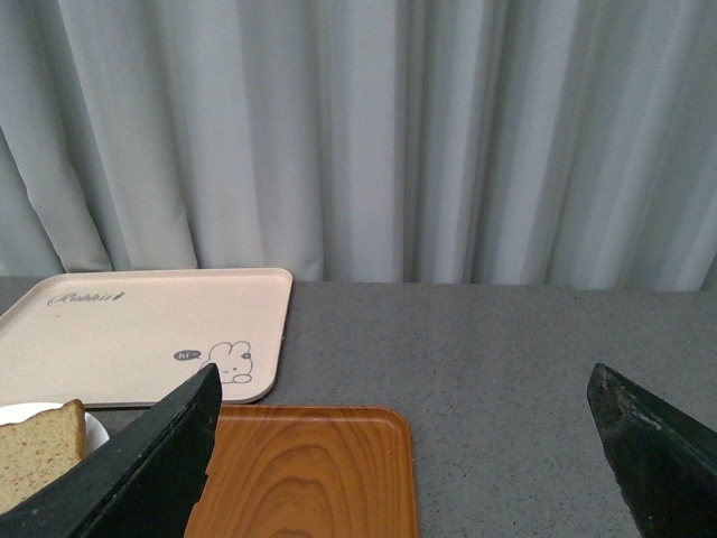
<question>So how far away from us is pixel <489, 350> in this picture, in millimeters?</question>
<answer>approx. 543 mm</answer>
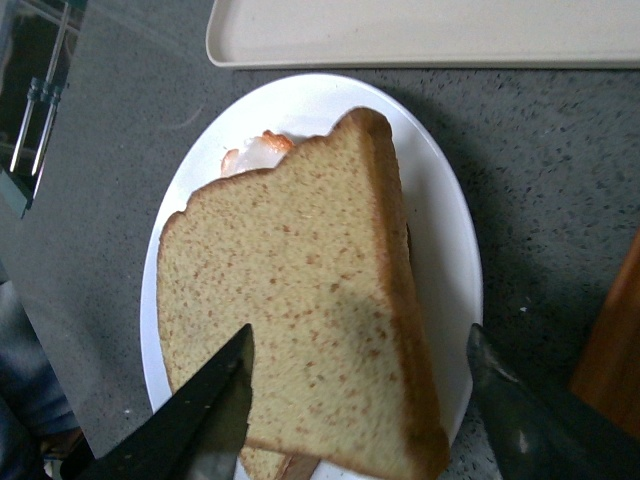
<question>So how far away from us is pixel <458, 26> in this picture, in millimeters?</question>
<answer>approx. 174 mm</answer>
